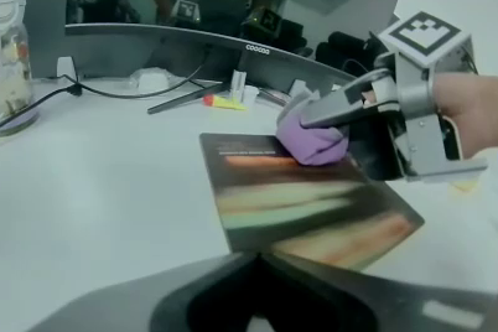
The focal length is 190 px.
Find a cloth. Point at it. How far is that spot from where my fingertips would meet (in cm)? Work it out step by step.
Where the fingertips would meet: pixel (264, 246), depth ≈ 11.0 cm
Cloth: pixel (314, 146), depth ≈ 20.2 cm
Forward = object depth - fingertip depth = 20.2 - 11.0 = 9.2 cm
Right of the fingertips ≈ 6.1 cm
Down from the fingertips ≈ -6.9 cm
Distance = √(forward² + right² + down²) = √(9.2² + 6.1² + (-6.9)²) = 13.0 cm
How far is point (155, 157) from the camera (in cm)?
17.5
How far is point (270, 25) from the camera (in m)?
0.278
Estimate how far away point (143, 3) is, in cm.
19.7
